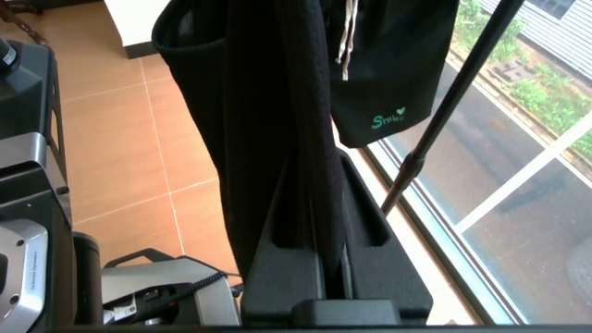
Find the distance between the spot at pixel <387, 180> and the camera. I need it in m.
around 1.41 metres

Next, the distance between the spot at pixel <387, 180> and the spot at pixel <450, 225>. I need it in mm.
around 324 millimetres

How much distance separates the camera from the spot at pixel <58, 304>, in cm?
around 31 centimetres

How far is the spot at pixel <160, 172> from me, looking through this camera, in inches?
around 54 inches

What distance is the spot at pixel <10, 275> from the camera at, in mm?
around 293 millimetres

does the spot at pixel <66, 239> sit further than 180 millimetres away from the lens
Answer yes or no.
yes

